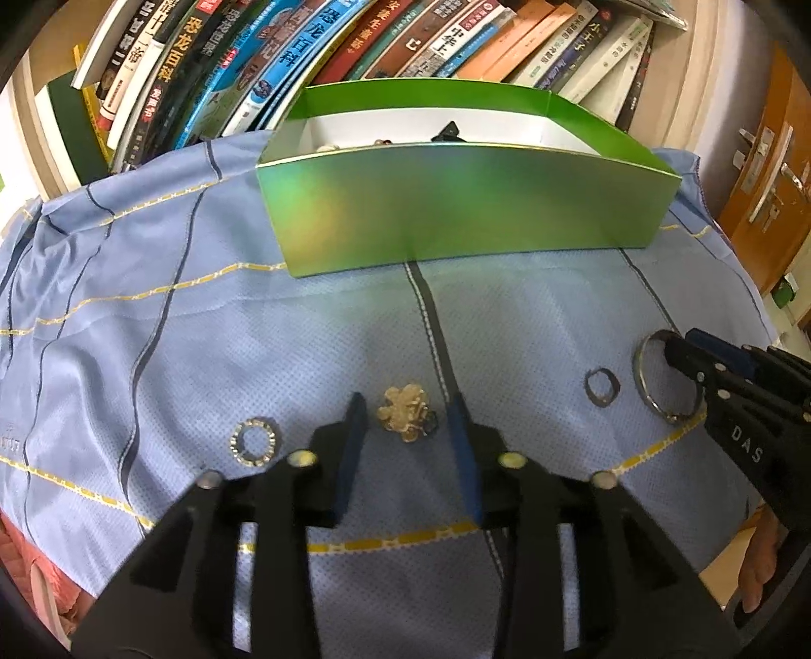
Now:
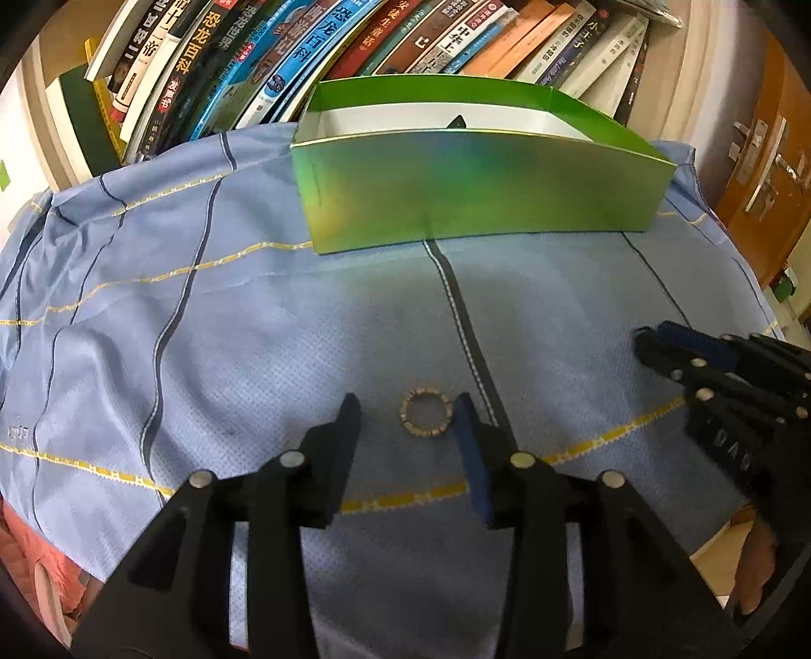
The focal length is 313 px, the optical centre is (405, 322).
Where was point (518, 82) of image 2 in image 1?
[515, 86]
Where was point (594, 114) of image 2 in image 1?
[595, 121]
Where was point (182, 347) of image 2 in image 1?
[156, 375]
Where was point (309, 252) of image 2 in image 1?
[285, 274]
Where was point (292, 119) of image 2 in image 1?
[278, 127]
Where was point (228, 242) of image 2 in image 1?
[206, 260]
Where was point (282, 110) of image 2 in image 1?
[268, 117]
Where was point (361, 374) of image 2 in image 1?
[331, 414]
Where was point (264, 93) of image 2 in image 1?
[250, 99]
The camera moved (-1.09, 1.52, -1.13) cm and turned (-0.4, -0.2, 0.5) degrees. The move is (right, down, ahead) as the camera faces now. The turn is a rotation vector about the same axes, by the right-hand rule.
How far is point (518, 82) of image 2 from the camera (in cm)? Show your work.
Match in image 1: (515, 86)
Lens distortion: too large to triangulate
Depth ≈ 26.3 cm
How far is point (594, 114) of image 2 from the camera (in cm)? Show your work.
Match in image 1: (595, 121)
Lens distortion: too large to triangulate
Depth ≈ 22.4 cm
